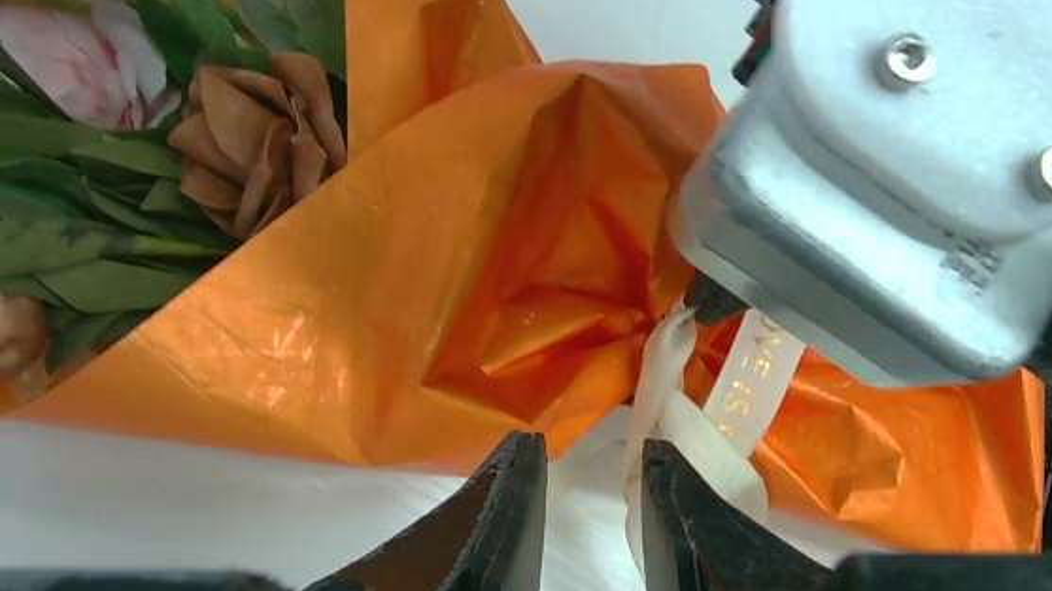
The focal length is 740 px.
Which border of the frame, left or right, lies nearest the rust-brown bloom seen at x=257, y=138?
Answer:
left
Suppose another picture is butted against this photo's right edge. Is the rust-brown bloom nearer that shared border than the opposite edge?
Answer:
no
